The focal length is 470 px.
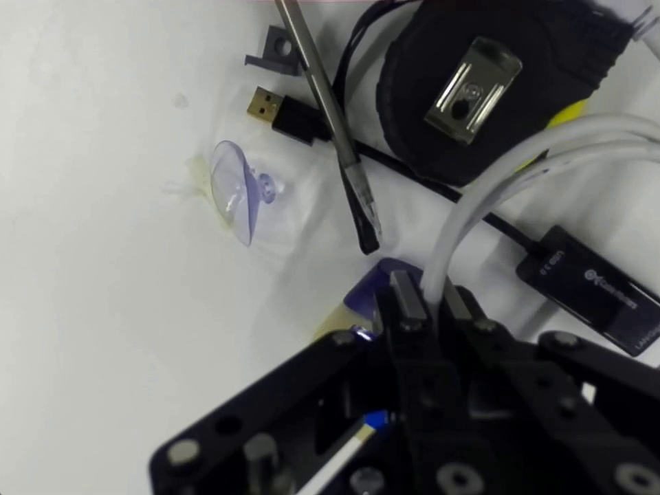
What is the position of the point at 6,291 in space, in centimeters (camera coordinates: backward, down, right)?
(-24.9, 2.4, -17.2)

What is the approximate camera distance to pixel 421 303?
139mm

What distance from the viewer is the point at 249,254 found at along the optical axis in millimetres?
225

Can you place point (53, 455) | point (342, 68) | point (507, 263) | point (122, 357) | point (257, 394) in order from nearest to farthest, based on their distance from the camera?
1. point (257, 394)
2. point (342, 68)
3. point (507, 263)
4. point (122, 357)
5. point (53, 455)

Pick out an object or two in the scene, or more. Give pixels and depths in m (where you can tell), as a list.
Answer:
- clear suction cup (232, 185)
- black tape measure (534, 75): 0.155 m
- gray pen (327, 102): 0.188 m
- USB LAN adapter (596, 292): 0.195 m

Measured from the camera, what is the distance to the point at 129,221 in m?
0.228

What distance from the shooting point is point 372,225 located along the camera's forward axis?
8.12 inches

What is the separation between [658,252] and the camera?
20.1 cm

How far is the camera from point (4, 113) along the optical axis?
0.219 m

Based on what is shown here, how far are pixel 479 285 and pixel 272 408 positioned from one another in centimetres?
14.6

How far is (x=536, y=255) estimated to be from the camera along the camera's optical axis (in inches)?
7.87

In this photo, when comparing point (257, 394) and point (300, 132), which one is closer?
point (257, 394)

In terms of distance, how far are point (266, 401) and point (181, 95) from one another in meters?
0.156

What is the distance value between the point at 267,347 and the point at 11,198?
0.147 meters

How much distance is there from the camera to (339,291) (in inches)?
8.89

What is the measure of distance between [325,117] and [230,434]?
13.5 centimetres

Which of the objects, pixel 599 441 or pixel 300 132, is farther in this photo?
pixel 300 132

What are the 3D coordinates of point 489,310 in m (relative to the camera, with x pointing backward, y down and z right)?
(-0.219, 0.029, 0.074)
